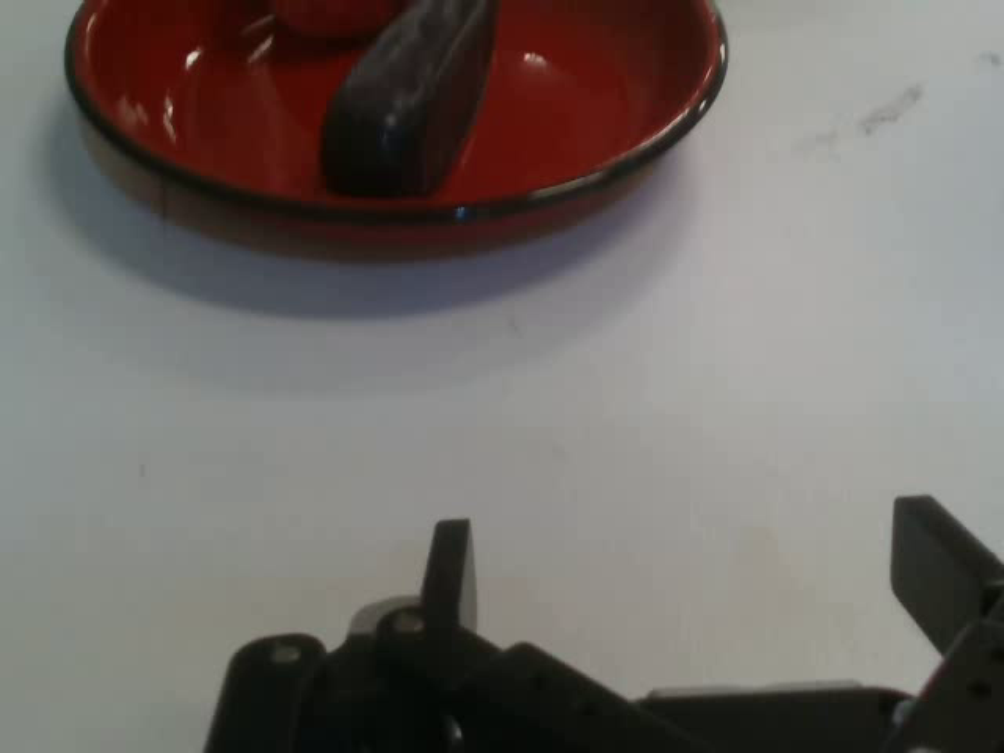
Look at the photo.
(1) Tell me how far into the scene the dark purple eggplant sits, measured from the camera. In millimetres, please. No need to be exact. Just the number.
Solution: 308
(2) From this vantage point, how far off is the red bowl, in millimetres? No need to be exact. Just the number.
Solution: 374
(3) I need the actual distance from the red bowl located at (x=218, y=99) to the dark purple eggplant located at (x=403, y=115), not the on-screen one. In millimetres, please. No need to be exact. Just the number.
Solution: 105
